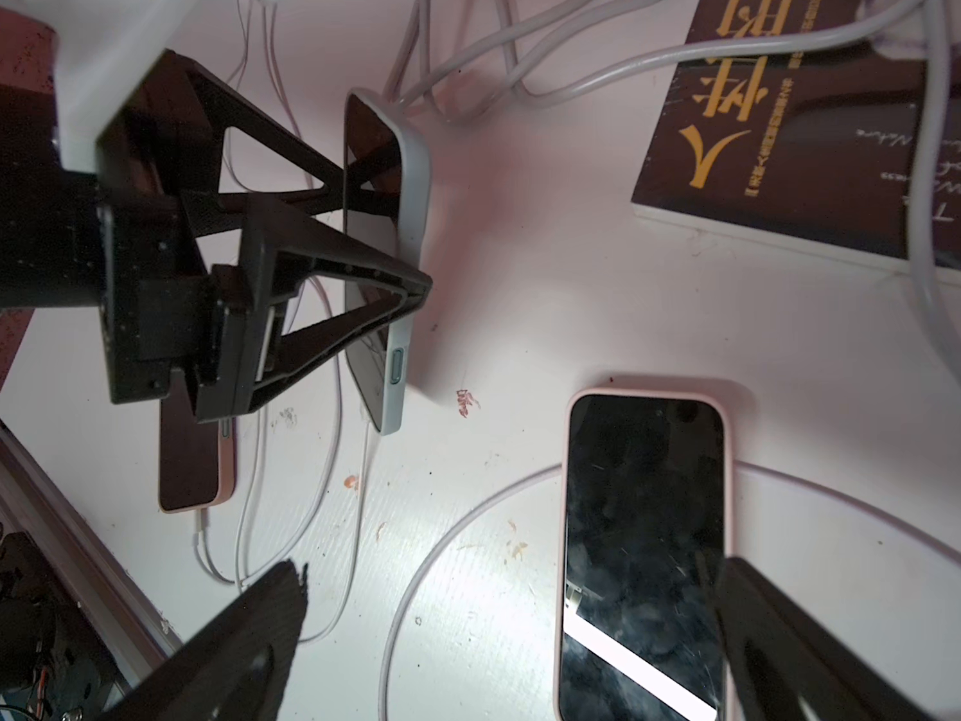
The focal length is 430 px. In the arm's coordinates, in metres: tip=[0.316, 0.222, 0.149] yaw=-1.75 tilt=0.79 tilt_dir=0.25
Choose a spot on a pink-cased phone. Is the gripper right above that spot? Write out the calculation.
Pink-cased phone: pixel (643, 528)
Going straight down, the gripper lands at: (606, 515)
Gap right in the image ≈ 0.016 m
Gap up in the image ≈ -0.004 m
Image right, in the arm's axes = (cos(yaw), sin(yaw)) = (cos(-1.75), sin(-1.75)) = (-0.178, -0.984)
Image up, in the arm's axes = (-sin(yaw), cos(yaw)) = (0.984, -0.178)
Move = gap right · image right + gap up · image up = 0.016 · (-0.178, -0.984) + (-0.004) · (0.984, -0.178) = (-0.007, -0.015) m
Goal = tip + move = (0.316, 0.222) + (-0.007, -0.015) = (0.309, 0.207) m
Length of the move = √((-0.007)² + (-0.015)²) = 0.017 m
Lined up (within 0.02 m)? 0.017 < 0.02, so yes
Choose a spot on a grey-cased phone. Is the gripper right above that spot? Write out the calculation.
Grey-cased phone: pixel (412, 181)
Going straight down, the gripper lands at: (606, 515)
Gap right in the image ≈ -0.045 m
Gap up in the image ≈ 0.116 m
Image right, in the arm's axes = (cos(yaw), sin(yaw)) = (cos(-1.75), sin(-1.75)) = (-0.178, -0.984)
Image up, in the arm's axes = (-sin(yaw), cos(yaw)) = (0.984, -0.178)
Move = gap right · image right + gap up · image up = -0.045 · (-0.178, -0.984) + 0.116 · (0.984, -0.178) = (0.122, 0.024) m
Goal = tip + move = (0.316, 0.222) + (0.122, 0.024) = (0.438, 0.246) m
Length of the move = √(0.122² + 0.024²) = 0.124 m
Lined up (within 0.02 m)? 0.124 ≥ 0.02, so no
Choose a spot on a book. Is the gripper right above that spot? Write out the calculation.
Book: pixel (794, 181)
Going straight down, the gripper lands at: (606, 515)
Gap right in the image ≈ 0.094 m
Gap up in the image ≈ 0.140 m
Image right, in the arm's axes = (cos(yaw), sin(yaw)) = (cos(-1.75), sin(-1.75)) = (-0.178, -0.984)
Image up, in the arm's axes = (-sin(yaw), cos(yaw)) = (0.984, -0.178)
Move = gap right · image right + gap up · image up = 0.094 · (-0.178, -0.984) + 0.140 · (0.984, -0.178) = (0.121, -0.117) m
Goal = tip + move = (0.316, 0.222) + (0.121, -0.117) = (0.437, 0.105) m
Length of the move = √(0.121² + (-0.117)²) = 0.168 m
Lined up (within 0.02 m)? 0.168 ≥ 0.02, so no
